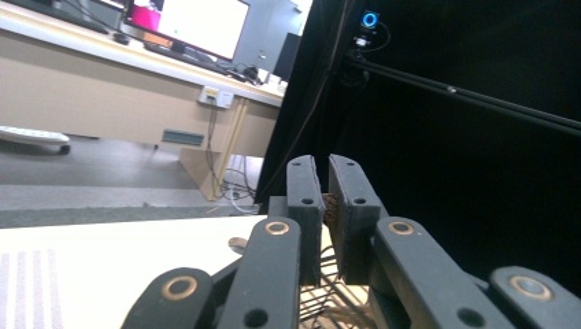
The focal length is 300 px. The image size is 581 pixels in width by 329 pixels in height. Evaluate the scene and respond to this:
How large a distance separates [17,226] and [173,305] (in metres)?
1.488

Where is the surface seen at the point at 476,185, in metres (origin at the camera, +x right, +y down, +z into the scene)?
(0.681, 0.078, 1.087)

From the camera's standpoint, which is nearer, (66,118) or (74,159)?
(66,118)

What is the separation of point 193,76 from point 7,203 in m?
0.929

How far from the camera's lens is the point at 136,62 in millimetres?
1244

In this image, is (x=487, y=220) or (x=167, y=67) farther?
(x=167, y=67)

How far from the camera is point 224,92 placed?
1536mm

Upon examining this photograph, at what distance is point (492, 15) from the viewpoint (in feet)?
3.603

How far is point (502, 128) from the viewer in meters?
1.037

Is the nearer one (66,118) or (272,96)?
(66,118)

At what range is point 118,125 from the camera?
4.381 ft

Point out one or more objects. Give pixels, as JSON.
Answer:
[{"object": "stick", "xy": [329, 206]}]

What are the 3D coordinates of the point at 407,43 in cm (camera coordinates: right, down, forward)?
(53.0, -55.2, 134.5)

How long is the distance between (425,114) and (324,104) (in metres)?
0.494

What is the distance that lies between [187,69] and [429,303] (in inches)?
60.28

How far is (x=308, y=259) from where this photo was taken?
3.23 inches

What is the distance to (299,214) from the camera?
0.080m

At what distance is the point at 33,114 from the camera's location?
1.139m
